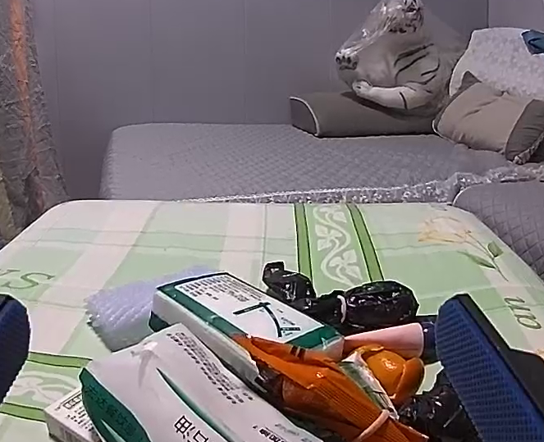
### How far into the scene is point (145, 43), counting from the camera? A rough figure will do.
From the viewpoint of this photo, point (145, 43) is 192 cm away.

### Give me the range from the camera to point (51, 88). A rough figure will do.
The distance between the lens and point (51, 88) is 187 cm.

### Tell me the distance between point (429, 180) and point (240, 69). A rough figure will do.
Point (429, 180) and point (240, 69) sit about 103 cm from each other.

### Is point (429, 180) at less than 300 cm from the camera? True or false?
True.

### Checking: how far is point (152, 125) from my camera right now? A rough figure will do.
From the viewpoint of this photo, point (152, 125) is 205 cm away.

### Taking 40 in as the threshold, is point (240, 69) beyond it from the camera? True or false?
True.

